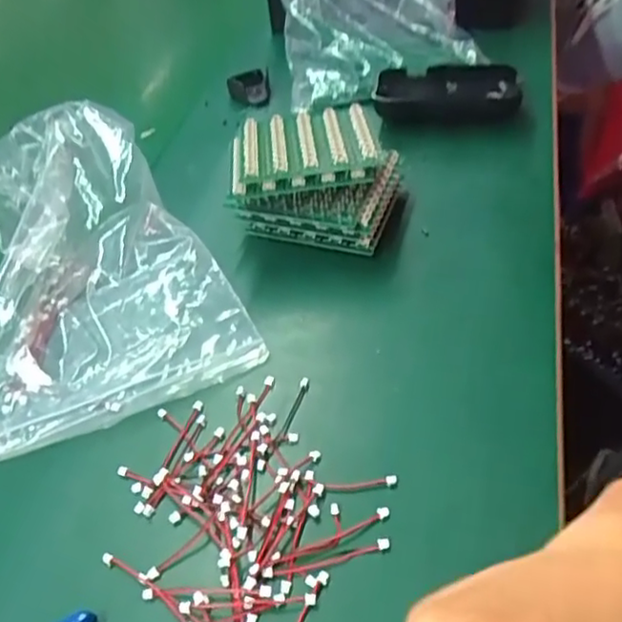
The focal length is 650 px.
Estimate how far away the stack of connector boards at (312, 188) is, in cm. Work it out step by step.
Edge pixels: (230, 178), (400, 178)
Physical size ≈ 11.3 cm
Size in the image = 400 - 230 = 170 px
Depth = focal length * physical size / size in the image = 650 * 11.3 / 170 = 43.2 cm
